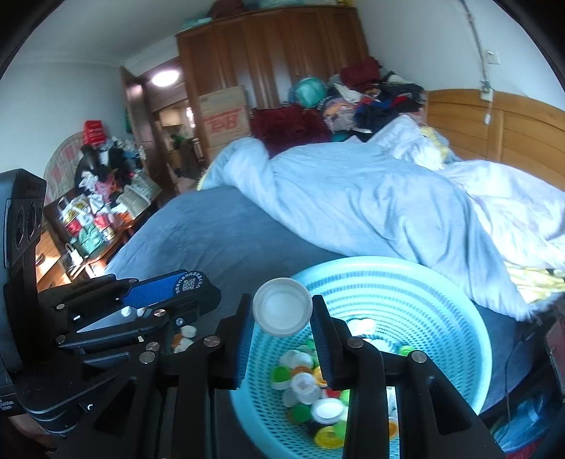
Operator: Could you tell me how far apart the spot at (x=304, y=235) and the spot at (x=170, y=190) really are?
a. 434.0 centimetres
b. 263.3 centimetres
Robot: b
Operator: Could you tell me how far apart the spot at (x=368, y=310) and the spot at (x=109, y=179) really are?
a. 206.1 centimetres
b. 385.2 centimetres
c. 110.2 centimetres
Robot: a
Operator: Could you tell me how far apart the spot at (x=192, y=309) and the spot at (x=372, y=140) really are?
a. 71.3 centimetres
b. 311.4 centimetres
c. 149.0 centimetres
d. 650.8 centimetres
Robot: c
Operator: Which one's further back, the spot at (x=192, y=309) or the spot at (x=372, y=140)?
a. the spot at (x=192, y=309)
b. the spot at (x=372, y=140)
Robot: b
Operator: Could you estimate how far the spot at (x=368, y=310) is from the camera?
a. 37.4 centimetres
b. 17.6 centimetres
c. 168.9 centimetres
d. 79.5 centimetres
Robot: a
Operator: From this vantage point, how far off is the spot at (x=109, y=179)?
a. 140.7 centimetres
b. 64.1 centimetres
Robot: a
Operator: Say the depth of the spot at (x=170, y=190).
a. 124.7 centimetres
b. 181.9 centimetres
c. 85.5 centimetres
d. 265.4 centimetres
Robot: d
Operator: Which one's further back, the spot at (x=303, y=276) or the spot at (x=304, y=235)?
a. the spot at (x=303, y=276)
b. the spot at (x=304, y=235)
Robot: b
